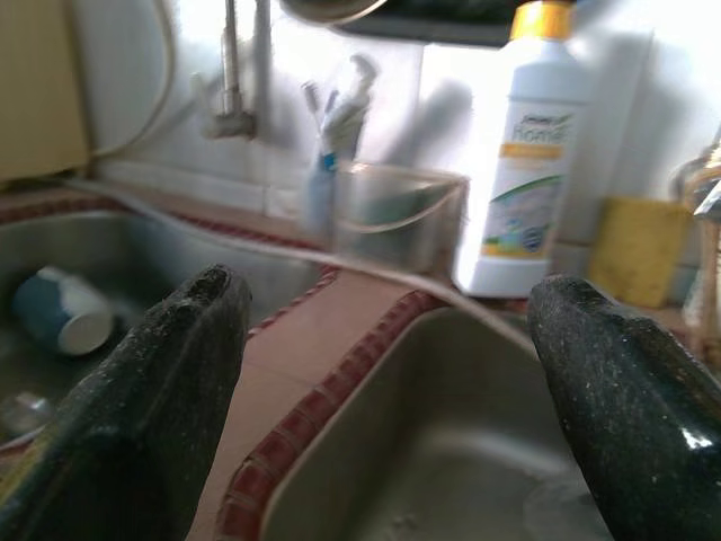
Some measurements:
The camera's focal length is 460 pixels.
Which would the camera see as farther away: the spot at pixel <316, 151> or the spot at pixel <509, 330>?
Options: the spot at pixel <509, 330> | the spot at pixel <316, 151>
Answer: the spot at pixel <316, 151>
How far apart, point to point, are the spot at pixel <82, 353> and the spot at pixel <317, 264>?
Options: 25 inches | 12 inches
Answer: 12 inches
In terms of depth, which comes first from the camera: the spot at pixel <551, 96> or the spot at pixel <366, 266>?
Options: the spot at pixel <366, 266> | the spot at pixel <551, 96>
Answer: the spot at pixel <551, 96>
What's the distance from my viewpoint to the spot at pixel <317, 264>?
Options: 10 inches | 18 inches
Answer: 18 inches
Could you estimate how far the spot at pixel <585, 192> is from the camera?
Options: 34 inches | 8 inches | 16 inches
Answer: 16 inches
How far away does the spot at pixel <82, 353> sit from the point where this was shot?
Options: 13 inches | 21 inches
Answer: 21 inches
